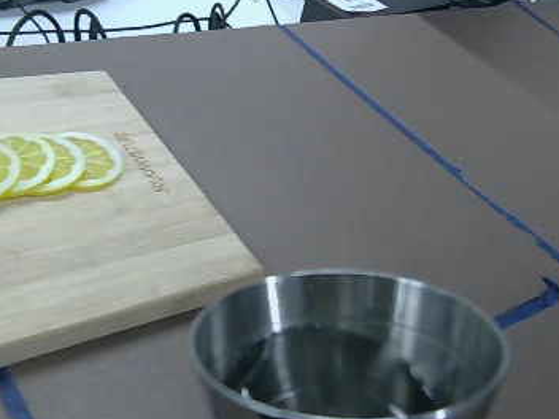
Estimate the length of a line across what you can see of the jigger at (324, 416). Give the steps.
Physical span ≈ 3.9 cm
Edge pixels: (215, 416), (483, 416)
Apparent span = 483 − 215 = 268 px
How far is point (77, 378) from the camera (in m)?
0.372
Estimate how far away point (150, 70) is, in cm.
63.4
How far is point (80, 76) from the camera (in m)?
0.567
